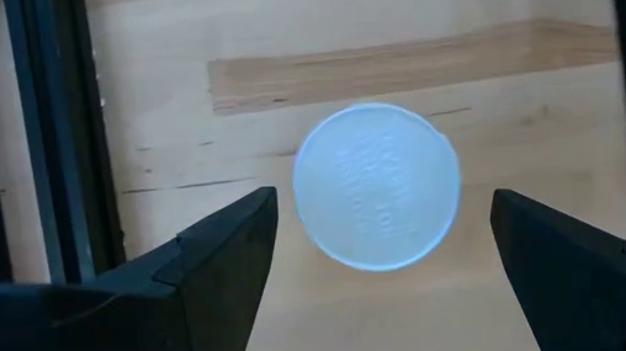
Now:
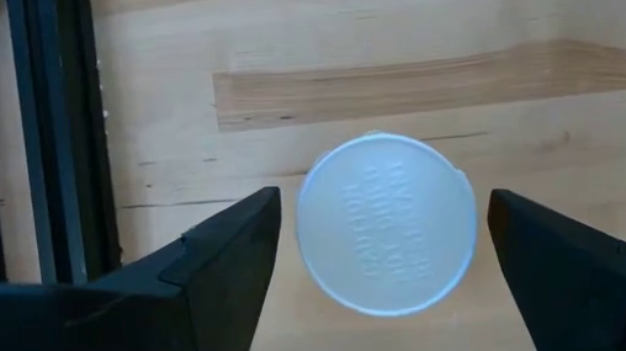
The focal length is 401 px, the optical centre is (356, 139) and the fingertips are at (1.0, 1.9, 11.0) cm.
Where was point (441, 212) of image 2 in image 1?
[426, 173]
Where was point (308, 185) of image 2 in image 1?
[303, 154]
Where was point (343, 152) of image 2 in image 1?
[333, 121]
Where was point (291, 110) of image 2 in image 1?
[284, 93]
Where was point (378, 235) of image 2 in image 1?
[369, 197]
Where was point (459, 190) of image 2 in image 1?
[442, 153]
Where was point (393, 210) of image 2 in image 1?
[381, 173]
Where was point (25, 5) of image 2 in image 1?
out of view
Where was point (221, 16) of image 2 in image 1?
[212, 5]
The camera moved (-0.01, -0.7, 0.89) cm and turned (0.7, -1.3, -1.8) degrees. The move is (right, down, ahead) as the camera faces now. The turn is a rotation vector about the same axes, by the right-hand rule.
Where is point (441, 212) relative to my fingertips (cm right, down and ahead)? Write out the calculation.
Same point in image 1: (426, 173)
Lens distortion: small
Corrected for the turn = (426, 173) rotated by (-0.7, 1.3, 1.8) degrees = (434, 180)
Shift in y = 180 - 212 = -32 px
Pixels from centre = 180 - 139 = 41 px
Depth = (focal length · move down - pixels from centre · move ahead) / shift = (401 · (-0.7) - 41 · 0.89) / (-32) = (-280.7 - 36.49) / (-32) = -317.19 / (-32) = 9.9 cm
Right of the camera = (x - centre x) · depth / focal length = (441 - 356) · 9.9 / 401 = 2.1 cm
Down from the camera = (y - centre y) · depth / focal length = (212 - 139) · 9.9 / 401 = 1.8 cm
From the fingertips = (right, down, depth) - fingertips = (2.1, 1.8, 9.9) - (1.0, 1.9, 11.0) = (1.1, -0.1, -1.1) cm
Between the fingers? yes
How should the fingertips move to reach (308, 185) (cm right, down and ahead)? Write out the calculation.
Same point in image 1: (303, 154)
Lens distortion: small
Corrected for the turn = (303, 154) rotated by (-0.7, 1.3, 1.8) degrees = (312, 157)
Shift in y = 157 - 185 = -28 px
Pixels from centre = 157 - 139 = 18 px
Depth = (focal length · move down - pixels from centre · move ahead) / shift = (401 · (-0.7) - 18 · 0.89) / (-28) = (-280.7 - 16.02) / (-28) = -296.72 / (-28) = 10.6 cm
Right of the camera = (x - centre x) · depth / focal length = (308 - 356) · 10.6 / 401 = -1.3 cm
Down from the camera = (y - centre y) · depth / focal length = (185 - 139) · 10.6 / 401 = 1.2 cm
From the fingertips = (right, down, depth) - fingertips = (-1.3, 1.2, 10.6) - (1.0, 1.9, 11.0) = (-2.3, -0.7, -0.4) cm
Between the fingers? maybe
